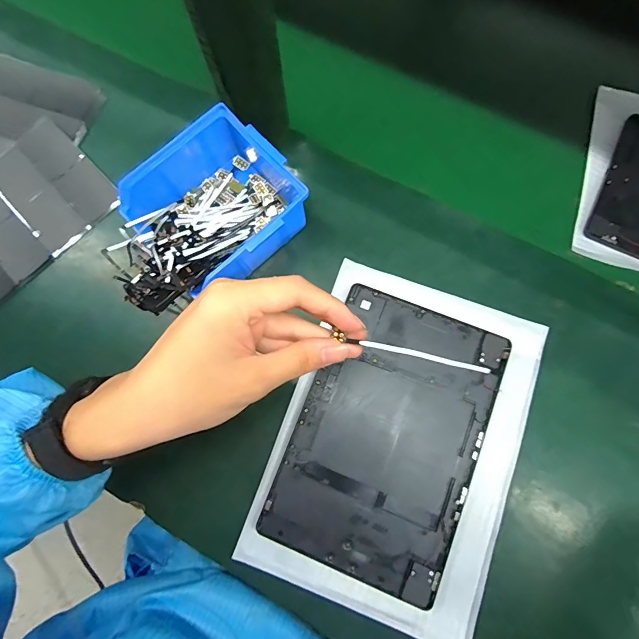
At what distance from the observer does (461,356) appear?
0.354m

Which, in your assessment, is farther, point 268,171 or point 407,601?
point 268,171

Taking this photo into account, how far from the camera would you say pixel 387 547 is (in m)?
0.322

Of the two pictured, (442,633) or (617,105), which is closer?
(442,633)

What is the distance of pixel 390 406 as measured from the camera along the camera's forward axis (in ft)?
1.144

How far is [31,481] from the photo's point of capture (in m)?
0.236

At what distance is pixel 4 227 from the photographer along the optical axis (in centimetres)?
40.0

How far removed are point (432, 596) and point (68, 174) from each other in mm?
522

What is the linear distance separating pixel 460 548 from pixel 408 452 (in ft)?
0.274

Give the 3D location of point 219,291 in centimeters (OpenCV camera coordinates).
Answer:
(-5.5, -1.6, 21.4)

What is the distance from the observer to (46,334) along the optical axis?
37.4cm

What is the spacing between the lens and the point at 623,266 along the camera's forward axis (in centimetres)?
37.6

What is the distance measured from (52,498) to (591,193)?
20.72 inches

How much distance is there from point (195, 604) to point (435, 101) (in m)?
0.567

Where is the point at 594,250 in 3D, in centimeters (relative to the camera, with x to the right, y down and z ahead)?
(26.8, -6.7, 37.5)

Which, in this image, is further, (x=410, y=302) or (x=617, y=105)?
(x=617, y=105)

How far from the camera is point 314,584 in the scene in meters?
0.318

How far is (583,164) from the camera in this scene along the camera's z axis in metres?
0.401

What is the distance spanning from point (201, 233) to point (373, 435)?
0.244m

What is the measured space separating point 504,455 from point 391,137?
341 mm

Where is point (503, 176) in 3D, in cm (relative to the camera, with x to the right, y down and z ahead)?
(19.7, -15.3, 41.4)
